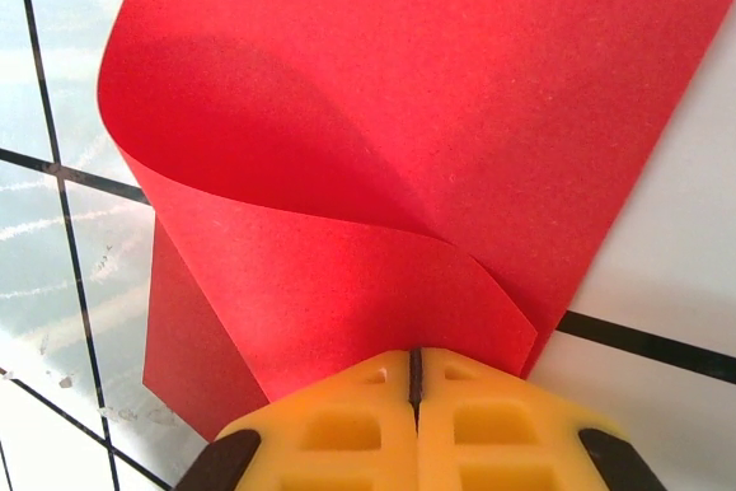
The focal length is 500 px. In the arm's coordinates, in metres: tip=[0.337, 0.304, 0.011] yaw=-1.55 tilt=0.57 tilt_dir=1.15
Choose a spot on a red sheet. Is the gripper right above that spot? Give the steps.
Red sheet: pixel (376, 87)
Spot straight below the gripper: (421, 371)
Offset right in the picture: about -0.006 m
Offset up in the picture: about 0.053 m
Picture right, in the arm's axes = (cos(yaw), sin(yaw)) = (cos(-1.55), sin(-1.55)) = (0.021, -1.000)
Picture up, in the arm's axes = (-sin(yaw), cos(yaw)) = (1.000, 0.021)
Move = offset right * picture right + offset up * picture up = -0.006 * (0.021, -1.000) + 0.053 * (1.000, 0.021) = (0.053, 0.007) m
New position = tip + move = (0.337, 0.304) + (0.053, 0.007) = (0.390, 0.311) m
Distance to move = sqrt(0.053^2 + 0.007^2) = 0.053 m
Lined up (within 0.02 m)? 0.053 >= 0.02, so no
